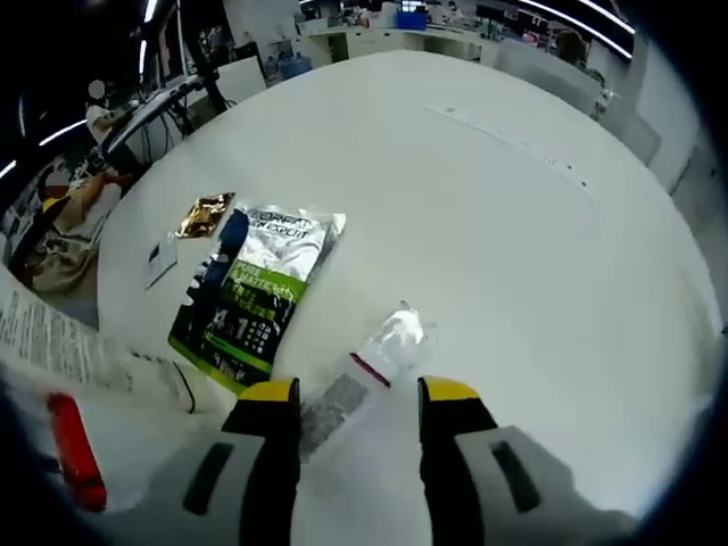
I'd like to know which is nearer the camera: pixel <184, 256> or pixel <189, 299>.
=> Pixel <189, 299> is closer to the camera.
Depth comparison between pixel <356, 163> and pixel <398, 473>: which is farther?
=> Pixel <356, 163>, by depth.
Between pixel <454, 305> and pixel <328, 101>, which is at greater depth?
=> My answer is pixel <328, 101>.
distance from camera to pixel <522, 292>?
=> I'd say 5.8 inches.
